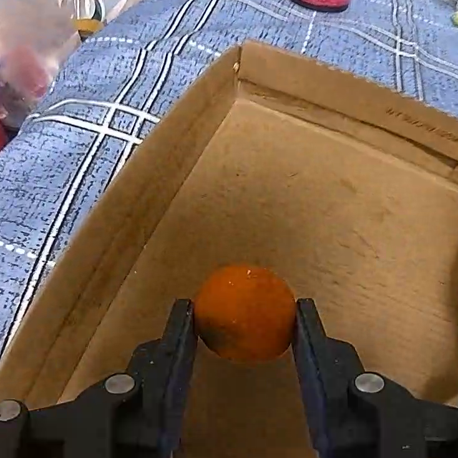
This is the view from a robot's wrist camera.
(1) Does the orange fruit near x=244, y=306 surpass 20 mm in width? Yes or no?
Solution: Yes
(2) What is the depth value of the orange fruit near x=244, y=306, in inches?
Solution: 4.2
